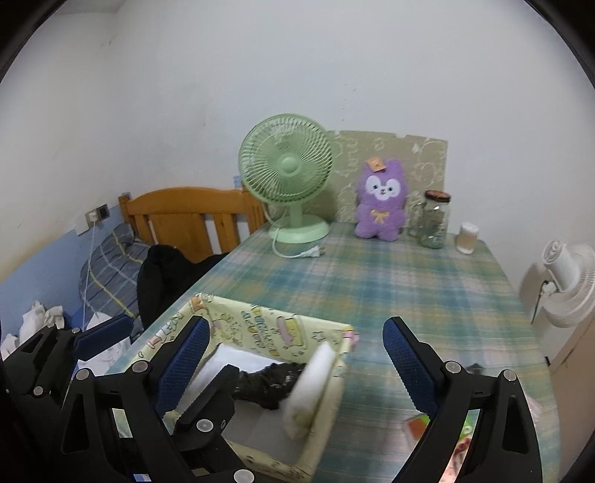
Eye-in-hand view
Prompt: How far off is the rolled white towel at (312, 386) from whoever took this picture?
Response: 161 mm

Prompt: the point at (340, 409) further from lens than the point at (256, 447)
Return a boolean.
Response: True

Prompt: What's the camera depth reading for the point at (145, 107)?
Response: 709 mm

Prompt: Tell me the depth offset from the point at (262, 396) to the point at (411, 134).
Response: 292 mm

Prompt: Estimate how far from the lens the point at (237, 179) is.
Response: 752 mm

Prompt: Along the viewing direction, how far away is the point at (384, 367)?
Response: 264 mm

Prompt: How far apart, point to point, are the point at (237, 179) and the point at (262, 396)?
Response: 702 mm

